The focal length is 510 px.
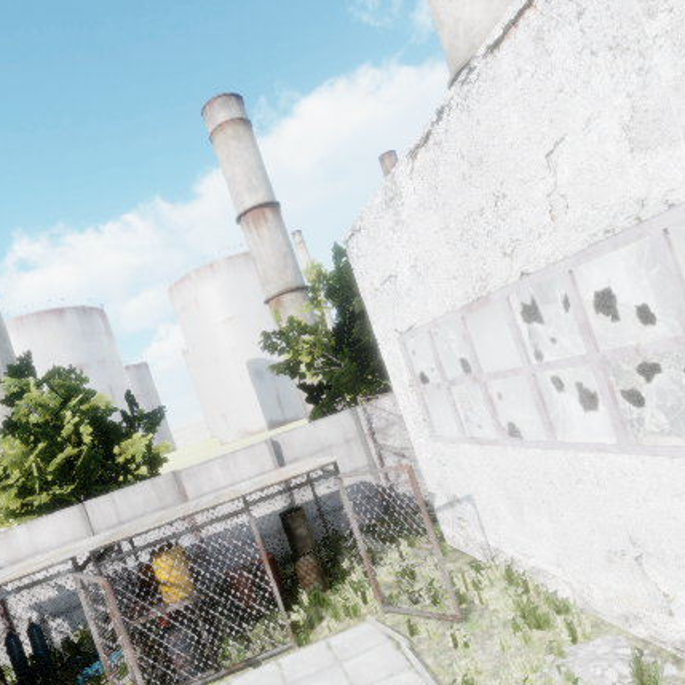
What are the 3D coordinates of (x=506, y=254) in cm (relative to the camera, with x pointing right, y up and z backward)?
(220, 114, -764)

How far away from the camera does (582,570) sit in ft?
26.2

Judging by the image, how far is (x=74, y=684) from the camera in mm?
9331

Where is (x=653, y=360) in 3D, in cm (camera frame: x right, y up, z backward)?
(808, -62, -1476)

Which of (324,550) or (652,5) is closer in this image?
(652,5)

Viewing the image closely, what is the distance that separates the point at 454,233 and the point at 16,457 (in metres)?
13.8

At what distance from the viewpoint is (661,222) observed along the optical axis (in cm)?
551

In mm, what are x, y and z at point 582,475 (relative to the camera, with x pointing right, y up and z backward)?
(3263, -1899, -7410)

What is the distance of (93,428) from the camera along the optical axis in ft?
53.8

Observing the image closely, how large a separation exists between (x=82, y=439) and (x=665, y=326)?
17354 mm

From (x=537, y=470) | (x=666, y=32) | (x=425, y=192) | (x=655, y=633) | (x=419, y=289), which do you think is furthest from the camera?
(x=419, y=289)

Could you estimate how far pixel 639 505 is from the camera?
660 cm

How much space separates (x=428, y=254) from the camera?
31.4ft

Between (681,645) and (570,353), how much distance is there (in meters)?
8.46

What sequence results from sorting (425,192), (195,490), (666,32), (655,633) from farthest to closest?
(195,490), (425,192), (655,633), (666,32)

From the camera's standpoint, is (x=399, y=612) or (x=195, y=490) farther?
(x=195, y=490)

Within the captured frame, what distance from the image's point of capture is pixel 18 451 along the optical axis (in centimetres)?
1437

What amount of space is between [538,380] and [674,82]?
3974mm

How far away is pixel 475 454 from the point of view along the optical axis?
10029 millimetres

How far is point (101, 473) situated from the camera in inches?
638

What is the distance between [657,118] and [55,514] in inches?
604

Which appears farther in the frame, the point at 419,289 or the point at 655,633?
the point at 419,289

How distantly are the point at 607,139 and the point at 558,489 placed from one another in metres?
4.81
